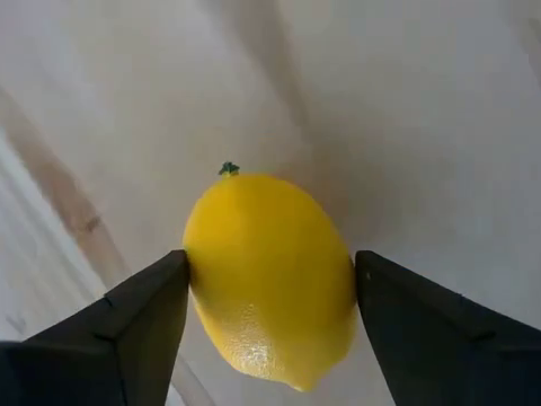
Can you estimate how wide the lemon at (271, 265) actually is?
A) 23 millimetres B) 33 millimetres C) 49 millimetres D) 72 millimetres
C)
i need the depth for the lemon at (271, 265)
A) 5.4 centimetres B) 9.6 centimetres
B)
